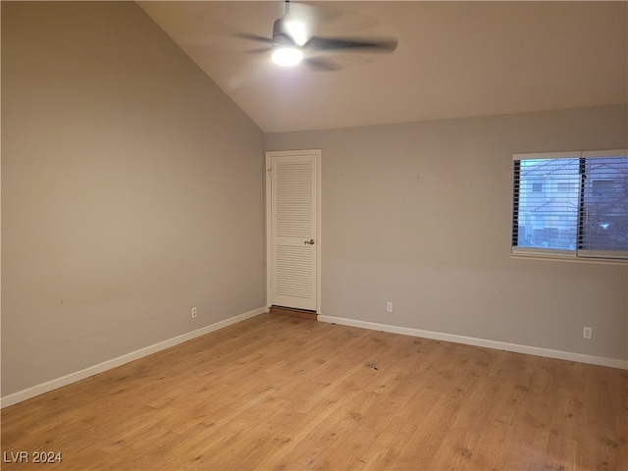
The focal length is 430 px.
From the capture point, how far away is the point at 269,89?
15.6ft

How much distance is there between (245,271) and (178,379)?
203cm

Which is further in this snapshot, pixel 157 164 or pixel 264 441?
pixel 157 164

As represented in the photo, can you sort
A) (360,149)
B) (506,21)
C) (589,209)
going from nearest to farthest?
(506,21), (589,209), (360,149)

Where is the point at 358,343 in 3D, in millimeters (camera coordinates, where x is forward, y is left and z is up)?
(4660, -487, -1182)

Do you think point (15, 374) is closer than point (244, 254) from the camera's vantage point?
Yes

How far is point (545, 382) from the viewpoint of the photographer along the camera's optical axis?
3646 mm

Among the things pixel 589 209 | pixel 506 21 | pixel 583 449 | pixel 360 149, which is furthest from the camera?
pixel 360 149

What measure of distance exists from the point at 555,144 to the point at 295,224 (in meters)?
3.08

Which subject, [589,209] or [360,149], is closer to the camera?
[589,209]

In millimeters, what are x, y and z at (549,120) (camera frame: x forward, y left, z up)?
(4109, -2268, 1108)

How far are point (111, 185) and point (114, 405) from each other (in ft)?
6.04

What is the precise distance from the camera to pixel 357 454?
2.59 m

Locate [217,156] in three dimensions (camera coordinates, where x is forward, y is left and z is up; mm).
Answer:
(4992, 1128, 922)

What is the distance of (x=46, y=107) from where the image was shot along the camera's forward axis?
329 centimetres

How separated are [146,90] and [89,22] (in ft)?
2.34

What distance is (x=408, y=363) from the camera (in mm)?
4078

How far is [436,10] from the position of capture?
3.21 m

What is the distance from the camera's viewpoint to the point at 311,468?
245cm

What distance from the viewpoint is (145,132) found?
13.5ft

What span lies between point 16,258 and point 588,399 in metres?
4.45

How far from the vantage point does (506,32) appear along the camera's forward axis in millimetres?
3262

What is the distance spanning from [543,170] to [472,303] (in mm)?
1520
